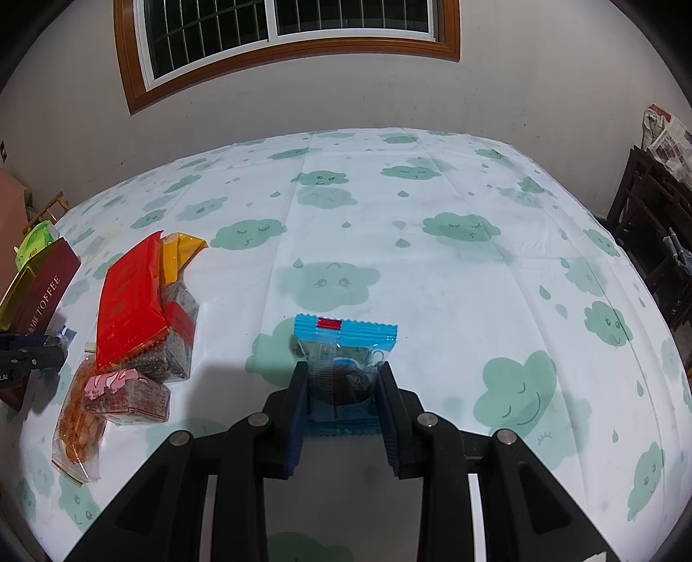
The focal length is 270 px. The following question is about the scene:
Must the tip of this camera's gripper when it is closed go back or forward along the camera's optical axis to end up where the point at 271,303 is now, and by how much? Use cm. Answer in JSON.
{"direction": "forward", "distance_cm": 3.6}

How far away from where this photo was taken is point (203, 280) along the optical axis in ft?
0.61

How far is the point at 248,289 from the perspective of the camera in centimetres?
17.5

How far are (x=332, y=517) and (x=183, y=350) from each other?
0.12 meters

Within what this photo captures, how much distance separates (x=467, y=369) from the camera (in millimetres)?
127

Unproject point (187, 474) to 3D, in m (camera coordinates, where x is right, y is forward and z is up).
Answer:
(-0.041, 0.051, -0.047)

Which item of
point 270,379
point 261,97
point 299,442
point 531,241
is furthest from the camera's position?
point 261,97

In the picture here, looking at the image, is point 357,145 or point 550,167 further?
point 550,167

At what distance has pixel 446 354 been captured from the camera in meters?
0.13

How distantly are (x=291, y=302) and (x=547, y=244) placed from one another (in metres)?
0.23

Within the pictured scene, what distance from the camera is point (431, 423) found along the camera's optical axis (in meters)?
0.07

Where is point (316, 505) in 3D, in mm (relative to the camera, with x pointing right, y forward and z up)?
(-10, 89, -89)

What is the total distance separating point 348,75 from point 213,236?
102.2 centimetres

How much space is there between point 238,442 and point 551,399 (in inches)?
6.09

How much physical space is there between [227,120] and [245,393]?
1.22m

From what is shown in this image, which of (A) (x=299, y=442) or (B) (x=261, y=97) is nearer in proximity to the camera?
(A) (x=299, y=442)

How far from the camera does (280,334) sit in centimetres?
15.0

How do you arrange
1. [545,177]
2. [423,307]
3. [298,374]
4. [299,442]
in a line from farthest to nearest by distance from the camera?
[545,177], [423,307], [298,374], [299,442]

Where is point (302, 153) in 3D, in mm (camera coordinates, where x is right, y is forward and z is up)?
(-57, 352, 217)

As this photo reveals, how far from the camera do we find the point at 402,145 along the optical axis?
36.0cm

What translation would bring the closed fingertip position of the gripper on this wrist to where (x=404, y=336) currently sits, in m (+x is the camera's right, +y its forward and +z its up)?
(0.034, 0.015, 0.016)

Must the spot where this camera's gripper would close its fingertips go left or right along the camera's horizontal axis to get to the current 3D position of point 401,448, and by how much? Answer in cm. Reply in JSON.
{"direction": "right", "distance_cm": 1.7}

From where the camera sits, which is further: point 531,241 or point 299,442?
point 531,241

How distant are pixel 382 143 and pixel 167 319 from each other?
1.289 feet

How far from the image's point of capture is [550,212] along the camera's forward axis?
229mm

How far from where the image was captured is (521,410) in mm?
107

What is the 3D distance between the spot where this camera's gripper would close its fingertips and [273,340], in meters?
0.04
